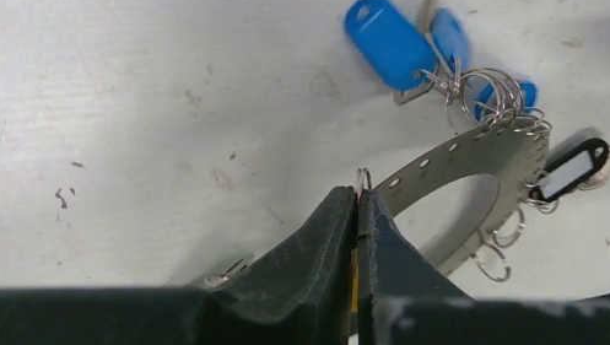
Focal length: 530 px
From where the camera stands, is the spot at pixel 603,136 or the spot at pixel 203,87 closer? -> spot at pixel 203,87
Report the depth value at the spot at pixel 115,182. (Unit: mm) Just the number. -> 228
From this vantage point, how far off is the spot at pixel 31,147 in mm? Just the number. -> 218
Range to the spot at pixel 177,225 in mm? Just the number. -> 240
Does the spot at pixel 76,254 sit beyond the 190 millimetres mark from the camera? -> Yes.
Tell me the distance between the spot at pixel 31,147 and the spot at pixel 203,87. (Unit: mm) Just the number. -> 68
